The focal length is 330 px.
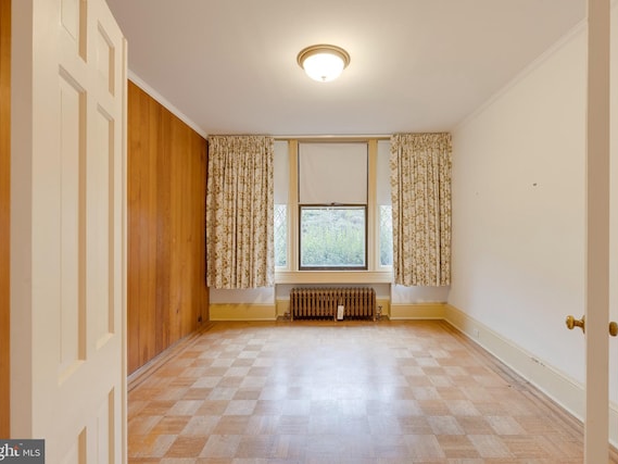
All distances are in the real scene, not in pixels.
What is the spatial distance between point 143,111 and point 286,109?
152cm

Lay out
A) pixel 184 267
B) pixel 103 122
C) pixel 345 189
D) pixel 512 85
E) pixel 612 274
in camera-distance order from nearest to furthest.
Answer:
pixel 103 122, pixel 612 274, pixel 512 85, pixel 184 267, pixel 345 189

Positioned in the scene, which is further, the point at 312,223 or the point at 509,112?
the point at 312,223

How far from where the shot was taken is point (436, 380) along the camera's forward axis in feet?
9.67

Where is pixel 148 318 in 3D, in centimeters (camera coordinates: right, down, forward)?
(-162, 88, 340)

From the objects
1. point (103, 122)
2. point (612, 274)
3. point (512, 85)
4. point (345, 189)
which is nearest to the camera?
point (103, 122)

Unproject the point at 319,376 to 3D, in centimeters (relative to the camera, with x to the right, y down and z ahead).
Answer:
(10, 134, 308)

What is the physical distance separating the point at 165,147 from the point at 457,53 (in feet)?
10.1

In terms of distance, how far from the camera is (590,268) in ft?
3.25

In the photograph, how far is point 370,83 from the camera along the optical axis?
322 centimetres

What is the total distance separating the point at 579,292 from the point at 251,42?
3.02 meters

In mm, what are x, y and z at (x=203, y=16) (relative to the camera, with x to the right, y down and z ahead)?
(-707, -1449, 2257)

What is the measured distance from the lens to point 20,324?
0.68m

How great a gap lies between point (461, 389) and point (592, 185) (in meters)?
2.36

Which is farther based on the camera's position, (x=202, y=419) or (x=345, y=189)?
(x=345, y=189)

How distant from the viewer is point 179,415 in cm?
246

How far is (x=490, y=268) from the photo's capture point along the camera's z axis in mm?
3679

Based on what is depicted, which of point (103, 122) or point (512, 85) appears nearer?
point (103, 122)

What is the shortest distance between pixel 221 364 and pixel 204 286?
1.80 m

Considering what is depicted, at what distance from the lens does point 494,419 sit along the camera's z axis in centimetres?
232

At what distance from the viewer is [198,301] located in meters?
4.76

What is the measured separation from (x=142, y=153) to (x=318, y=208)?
267 centimetres

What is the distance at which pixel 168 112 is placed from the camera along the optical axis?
12.6 ft
